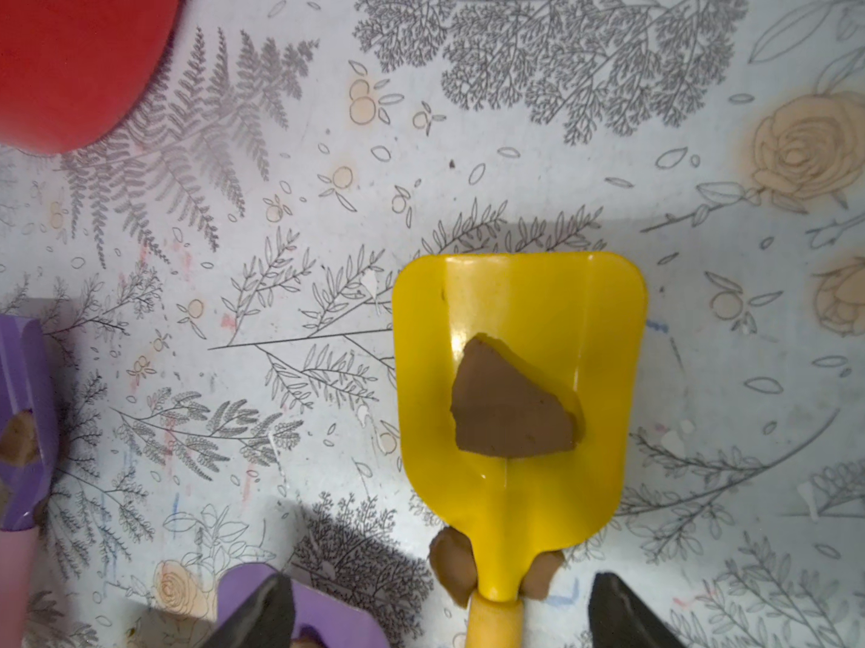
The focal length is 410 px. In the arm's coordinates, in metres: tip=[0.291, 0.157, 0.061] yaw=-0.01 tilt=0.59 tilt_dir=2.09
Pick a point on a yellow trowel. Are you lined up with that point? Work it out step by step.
Yellow trowel: at (520, 303)
Where the gripper would land: (484, 532)
Gap right in the image ~ 0.014 m
Gap up in the image ~ 0.068 m
Image right, in the arm's axes = (cos(yaw), sin(yaw)) = (cos(-0.01), sin(-0.01)) = (1.000, -0.010)
Image up, in the arm's axes = (-sin(yaw), cos(yaw)) = (0.010, 1.000)
Move = gap right * image right + gap up * image up = 0.014 * (1.000, -0.010) + 0.068 * (0.010, 1.000) = (0.015, 0.068) m
New position = tip + move = (0.291, 0.157) + (0.015, 0.068) = (0.306, 0.225) m
Length of the move = sqrt(0.015**2 + 0.068**2) = 0.070 m
Lined up (within 0.02 m)? 0.070 >= 0.02, so no
